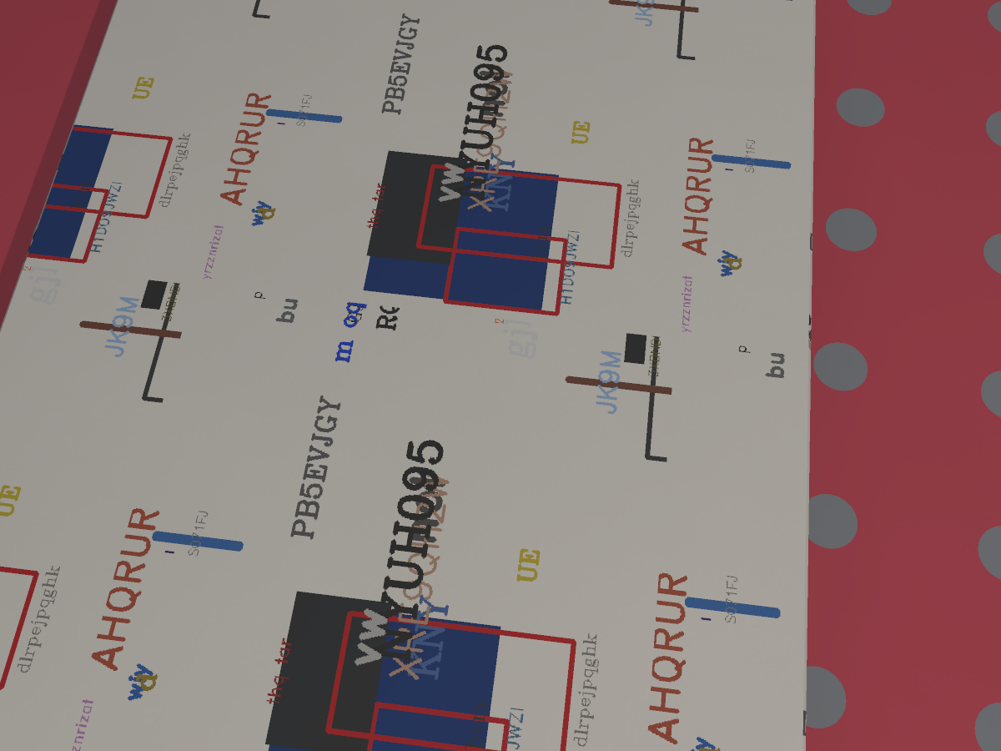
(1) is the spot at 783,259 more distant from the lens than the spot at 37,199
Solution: no
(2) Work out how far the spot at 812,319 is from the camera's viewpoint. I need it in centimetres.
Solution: 36.5 cm
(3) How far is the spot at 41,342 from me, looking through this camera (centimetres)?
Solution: 29.6 cm
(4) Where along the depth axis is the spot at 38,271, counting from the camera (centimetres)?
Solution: 30.5 cm
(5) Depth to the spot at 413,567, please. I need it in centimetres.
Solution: 27.0 cm
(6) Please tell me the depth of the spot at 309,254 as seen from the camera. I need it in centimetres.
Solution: 30.8 cm
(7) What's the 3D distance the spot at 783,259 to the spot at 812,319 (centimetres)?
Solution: 6.4 cm
